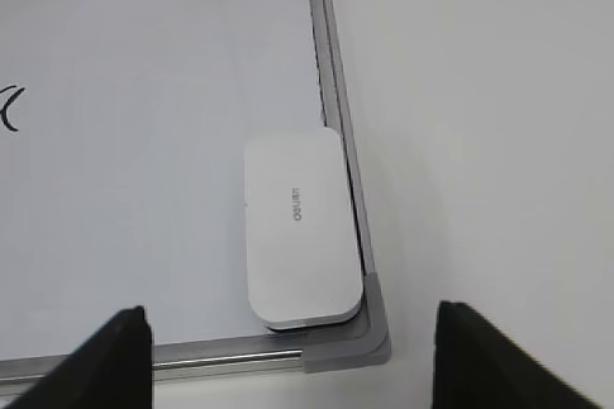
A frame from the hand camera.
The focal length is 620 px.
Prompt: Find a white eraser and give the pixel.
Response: x=299, y=224

